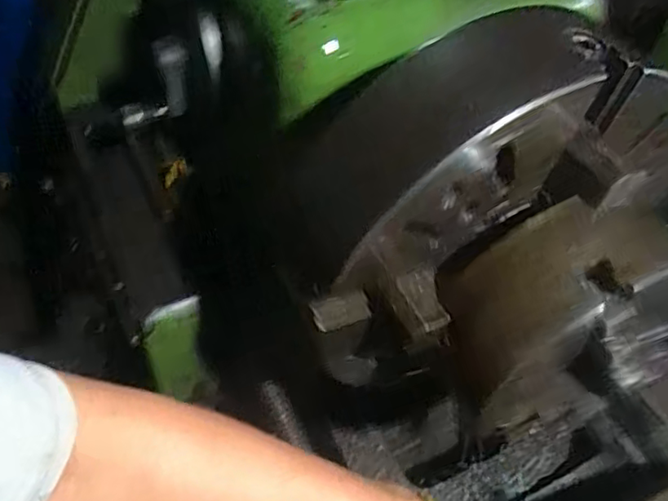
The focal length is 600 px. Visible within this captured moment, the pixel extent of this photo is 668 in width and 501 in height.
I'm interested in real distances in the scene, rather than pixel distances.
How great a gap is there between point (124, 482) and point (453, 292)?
0.274 meters

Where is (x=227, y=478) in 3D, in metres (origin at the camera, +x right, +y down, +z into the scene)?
(-0.064, 0.135, 0.352)

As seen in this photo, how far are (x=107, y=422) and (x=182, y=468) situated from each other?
0.051 m

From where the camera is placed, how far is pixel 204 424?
36.2cm

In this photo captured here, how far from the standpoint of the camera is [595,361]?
45.7cm

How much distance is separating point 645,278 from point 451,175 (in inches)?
5.85

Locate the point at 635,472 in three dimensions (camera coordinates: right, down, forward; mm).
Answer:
(332, 244, 674)

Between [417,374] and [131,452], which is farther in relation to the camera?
[417,374]

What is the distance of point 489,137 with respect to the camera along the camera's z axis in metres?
0.395

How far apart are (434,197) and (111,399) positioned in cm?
24.8

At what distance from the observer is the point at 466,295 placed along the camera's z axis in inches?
18.32

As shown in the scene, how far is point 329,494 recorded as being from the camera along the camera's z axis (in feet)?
1.259

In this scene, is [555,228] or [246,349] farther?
[246,349]

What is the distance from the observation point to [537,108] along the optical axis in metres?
0.390

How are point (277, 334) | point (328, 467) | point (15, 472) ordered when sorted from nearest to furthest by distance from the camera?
point (15, 472)
point (328, 467)
point (277, 334)

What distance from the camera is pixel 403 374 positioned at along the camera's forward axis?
658 mm

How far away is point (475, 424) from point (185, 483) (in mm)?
265

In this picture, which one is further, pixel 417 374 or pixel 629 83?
pixel 417 374

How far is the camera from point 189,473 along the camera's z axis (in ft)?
1.121

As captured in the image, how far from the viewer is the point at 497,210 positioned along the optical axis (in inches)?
19.26

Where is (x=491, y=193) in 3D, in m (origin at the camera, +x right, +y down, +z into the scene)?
(0.119, -0.043, 0.457)

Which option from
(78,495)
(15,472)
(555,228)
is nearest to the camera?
(15,472)

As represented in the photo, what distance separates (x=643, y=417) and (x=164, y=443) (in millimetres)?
564
